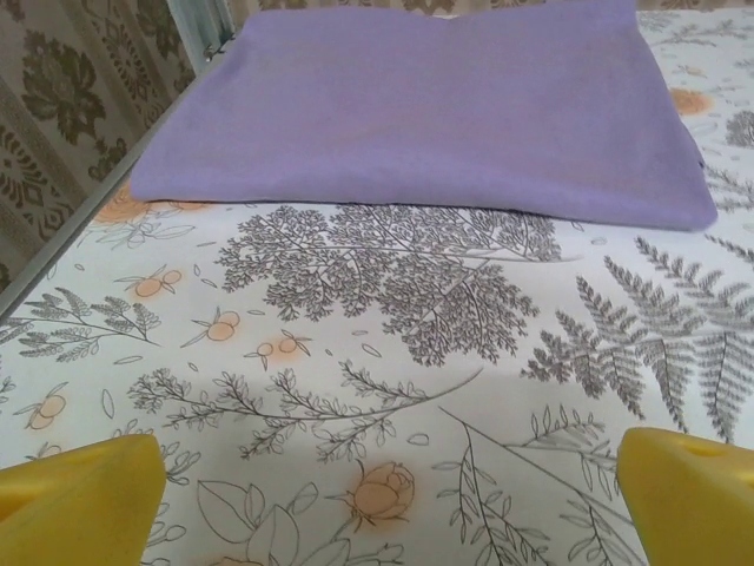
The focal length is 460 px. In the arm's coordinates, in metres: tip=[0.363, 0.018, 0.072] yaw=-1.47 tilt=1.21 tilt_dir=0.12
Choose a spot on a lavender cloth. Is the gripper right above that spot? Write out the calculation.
Lavender cloth: at (535, 109)
Spot straight below the gripper: (402, 529)
Gap right in the picture ≈ 0.082 m
Gap up in the picture ≈ 0.202 m
Picture right, in the arm's axes = (cos(yaw), sin(yaw)) = (cos(-1.47), sin(-1.47)) = (0.101, -0.995)
Picture up, in the arm's axes = (-sin(yaw), cos(yaw)) = (0.995, 0.101)
Move = gap right × picture right + gap up × picture up = 0.082 × (0.101, -0.995) + 0.202 × (0.995, 0.101) = (0.209, -0.061) m
New position = tip + move = (0.363, 0.018) + (0.209, -0.061) = (0.572, -0.043) m
Distance to move = √(0.209² + (-0.061)²) = 0.218 m
Lined up (within 0.02 m)? 0.218 ≥ 0.02, so no
